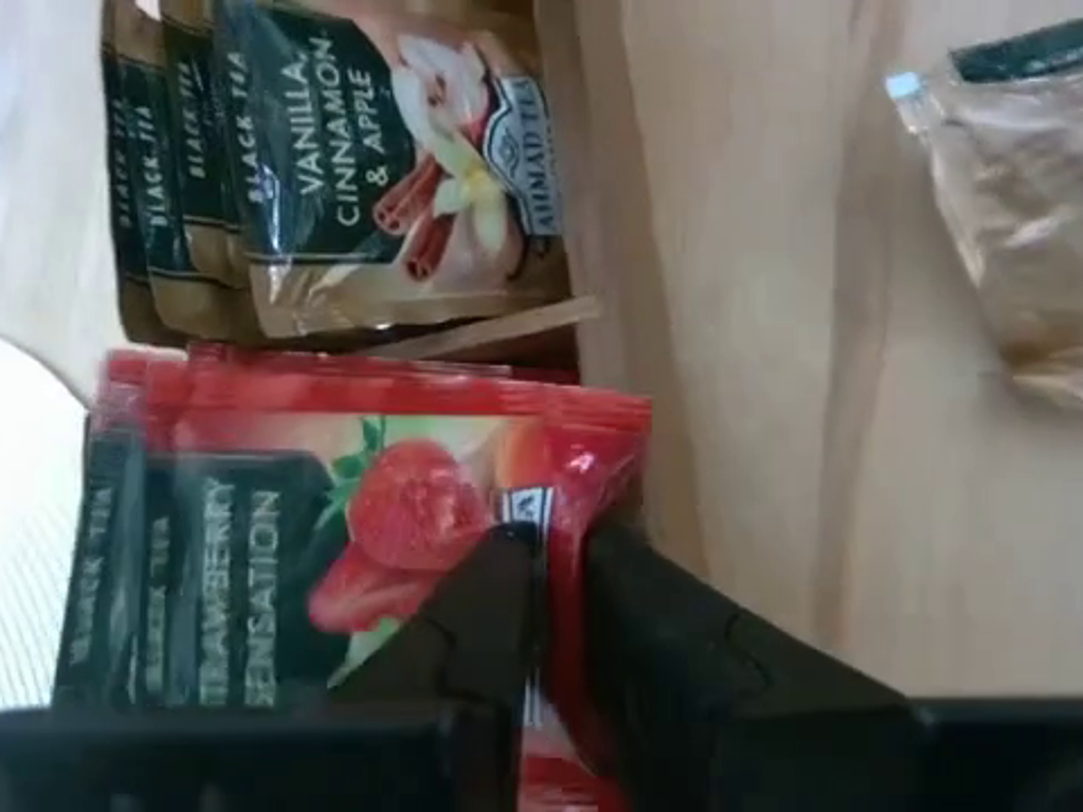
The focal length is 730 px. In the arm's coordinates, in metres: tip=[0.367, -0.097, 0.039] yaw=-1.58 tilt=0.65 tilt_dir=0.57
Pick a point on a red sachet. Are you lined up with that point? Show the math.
Red sachet: pixel (590, 488)
Where the gripper would land if lowered vertically: (616, 542)
Gap right in the image: about 0.008 m, ignoring height (the point only appears left of the landing spot because of the viewpoint)
Gap up in the image: about 0.008 m
Image right, in the arm's axes = (cos(yaw), sin(yaw)) = (cos(-1.58), sin(-1.58)) = (-0.009, -1.000)
Image up, in the arm's axes = (-sin(yaw), cos(yaw)) = (1.000, -0.009)
Move = gap right * image right + gap up * image up = 0.008 * (-0.009, -1.000) + 0.008 * (1.000, -0.009) = (0.008, -0.008) m
Target = tip + move = (0.367, -0.097) + (0.008, -0.008) = (0.375, -0.105) m
Length of the move = sqrt(0.008^2 + (-0.008)^2) = 0.011 m
Lined up (within 0.02 m)? 0.011 < 0.02, so yes
